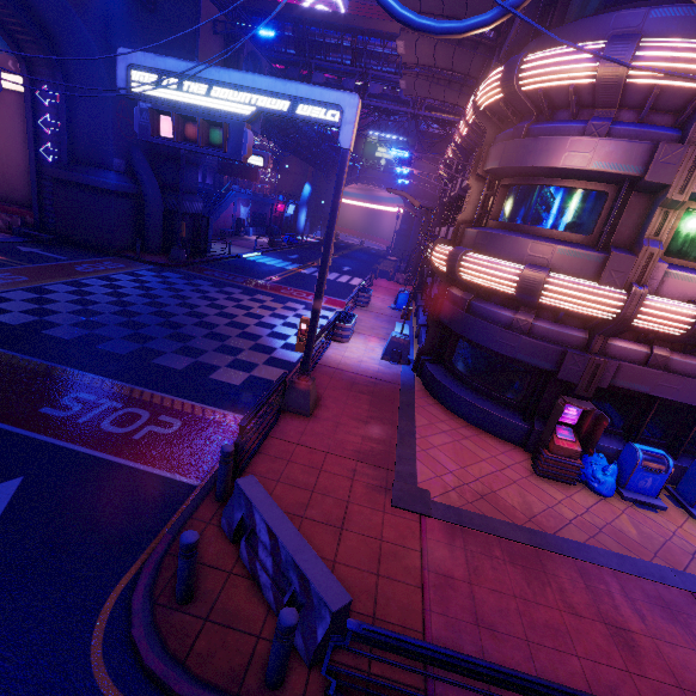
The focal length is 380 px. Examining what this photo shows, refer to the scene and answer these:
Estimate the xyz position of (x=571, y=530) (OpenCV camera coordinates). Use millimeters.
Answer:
(4579, 3756, 7811)

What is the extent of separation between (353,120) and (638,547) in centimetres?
1047

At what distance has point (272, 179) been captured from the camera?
67.0m

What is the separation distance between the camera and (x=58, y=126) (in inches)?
862

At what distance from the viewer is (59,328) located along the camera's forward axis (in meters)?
12.1

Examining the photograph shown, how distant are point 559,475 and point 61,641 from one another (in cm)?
987

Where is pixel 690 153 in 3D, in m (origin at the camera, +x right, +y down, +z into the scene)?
(6.99, -3.95, 8.02)

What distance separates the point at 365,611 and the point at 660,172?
1016 cm

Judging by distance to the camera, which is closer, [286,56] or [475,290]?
[475,290]

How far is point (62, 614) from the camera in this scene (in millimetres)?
4564

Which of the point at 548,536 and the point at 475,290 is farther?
the point at 475,290

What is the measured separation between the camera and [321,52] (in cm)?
3202

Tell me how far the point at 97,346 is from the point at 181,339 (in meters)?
2.56

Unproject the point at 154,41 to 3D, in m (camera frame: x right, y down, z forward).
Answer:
(-9.76, -15.46, 19.67)

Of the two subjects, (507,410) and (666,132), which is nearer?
(666,132)

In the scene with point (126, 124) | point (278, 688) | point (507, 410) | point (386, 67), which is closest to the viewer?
point (278, 688)

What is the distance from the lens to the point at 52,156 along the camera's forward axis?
22435 millimetres

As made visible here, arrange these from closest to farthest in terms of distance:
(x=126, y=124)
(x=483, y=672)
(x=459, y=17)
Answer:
(x=483, y=672) → (x=459, y=17) → (x=126, y=124)

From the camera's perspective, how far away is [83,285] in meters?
16.6

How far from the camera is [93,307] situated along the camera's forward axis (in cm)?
1437

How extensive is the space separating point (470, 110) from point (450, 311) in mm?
6497

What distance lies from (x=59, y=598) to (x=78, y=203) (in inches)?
971

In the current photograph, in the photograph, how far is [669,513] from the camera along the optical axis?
9.17 m
